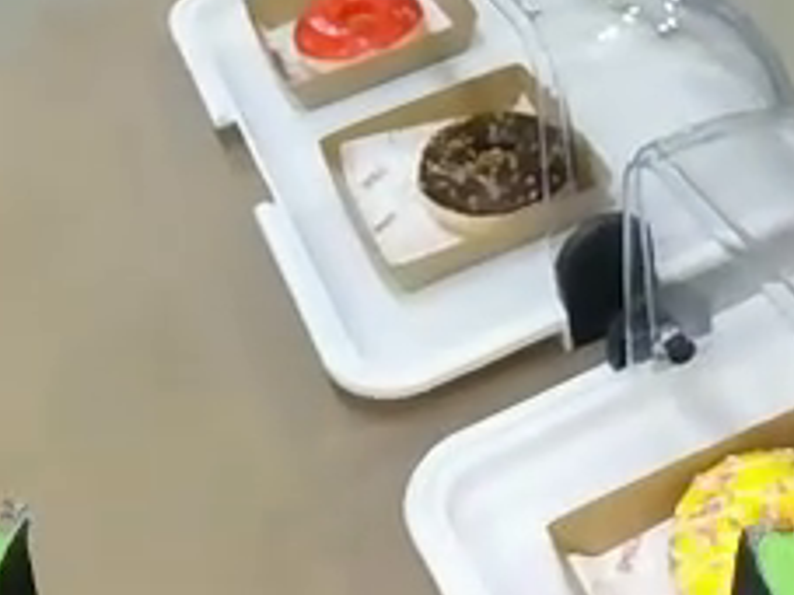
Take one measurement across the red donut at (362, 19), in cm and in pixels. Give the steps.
True size ≈ 8.7 cm
Edges: (294, 35), (416, 5)
Size in the image = √((416 - 294)² + (35 - 5)²) = 126 px
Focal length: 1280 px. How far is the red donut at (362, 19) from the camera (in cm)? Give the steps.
Distance from the camera = focal length · true size / size in the image = 1280 · 8.7 / 126 = 88.4 cm
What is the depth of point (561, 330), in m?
0.657
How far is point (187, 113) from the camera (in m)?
0.910
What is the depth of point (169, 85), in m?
0.940
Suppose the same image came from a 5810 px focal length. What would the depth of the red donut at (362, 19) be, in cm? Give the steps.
Distance from the camera = focal length · true size / size in the image = 5810 · 8.7 / 126 = 401.2 cm
